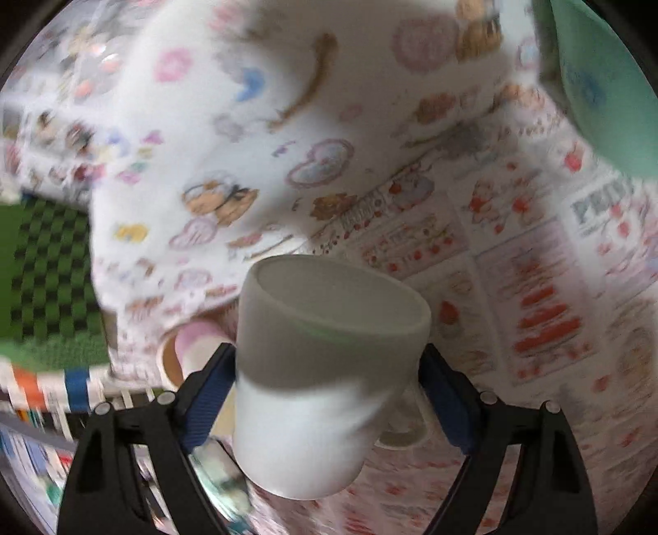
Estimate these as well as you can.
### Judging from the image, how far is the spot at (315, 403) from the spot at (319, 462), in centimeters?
3.5 cm

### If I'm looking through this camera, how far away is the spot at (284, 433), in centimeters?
8.3 cm

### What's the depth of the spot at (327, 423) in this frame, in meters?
0.080 m

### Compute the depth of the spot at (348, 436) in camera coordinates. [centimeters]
8.4 cm

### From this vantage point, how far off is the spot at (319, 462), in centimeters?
8.4 cm

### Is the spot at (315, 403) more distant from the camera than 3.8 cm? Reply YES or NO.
YES

